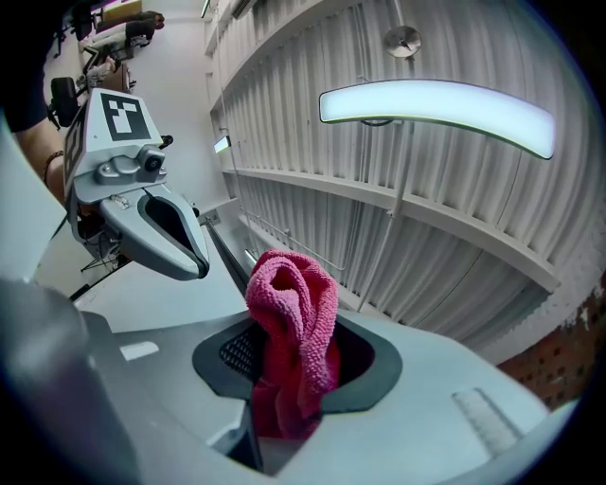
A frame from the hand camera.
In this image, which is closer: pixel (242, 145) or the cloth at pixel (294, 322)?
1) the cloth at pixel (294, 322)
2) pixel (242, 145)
1
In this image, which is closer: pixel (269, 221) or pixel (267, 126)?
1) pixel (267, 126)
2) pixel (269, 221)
1
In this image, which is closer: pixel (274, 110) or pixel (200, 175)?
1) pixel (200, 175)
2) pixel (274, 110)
2
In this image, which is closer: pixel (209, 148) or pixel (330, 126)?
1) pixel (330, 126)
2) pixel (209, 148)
1
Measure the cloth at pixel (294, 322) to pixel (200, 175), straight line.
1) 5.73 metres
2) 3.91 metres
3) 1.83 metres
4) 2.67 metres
2
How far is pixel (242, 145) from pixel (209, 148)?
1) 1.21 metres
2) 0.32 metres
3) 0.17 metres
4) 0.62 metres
1
